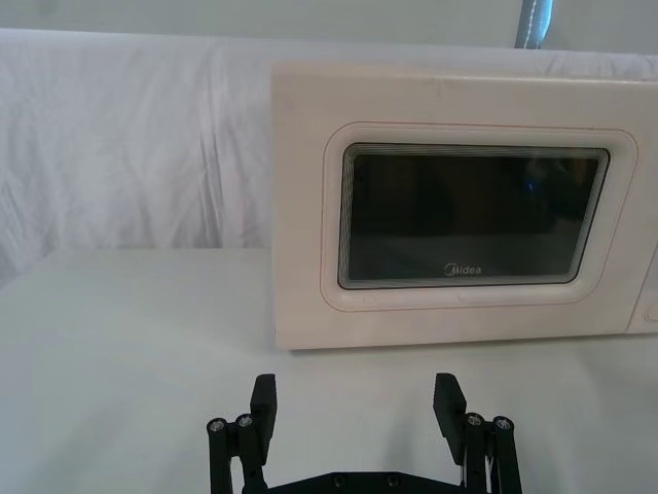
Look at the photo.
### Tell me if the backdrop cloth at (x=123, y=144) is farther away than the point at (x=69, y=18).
No

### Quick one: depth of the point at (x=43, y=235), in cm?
65.2 cm

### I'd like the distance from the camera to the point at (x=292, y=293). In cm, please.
34.8 cm

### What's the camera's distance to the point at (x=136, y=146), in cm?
62.6 cm

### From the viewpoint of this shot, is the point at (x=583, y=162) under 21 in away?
Yes

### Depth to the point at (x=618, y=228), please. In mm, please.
366 mm

